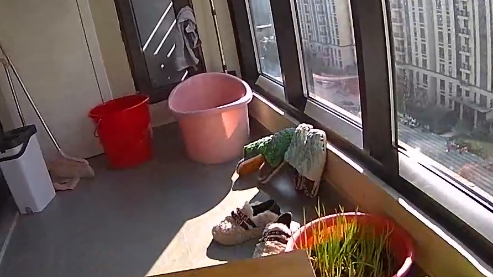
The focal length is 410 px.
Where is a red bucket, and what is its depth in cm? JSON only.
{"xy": [122, 129], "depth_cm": 204.8}
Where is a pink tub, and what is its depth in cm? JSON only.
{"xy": [213, 124], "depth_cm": 187.7}
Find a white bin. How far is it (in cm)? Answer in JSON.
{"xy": [25, 168], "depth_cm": 177.0}
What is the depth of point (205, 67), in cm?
233.1
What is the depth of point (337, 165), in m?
1.39
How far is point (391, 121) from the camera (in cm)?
115.9
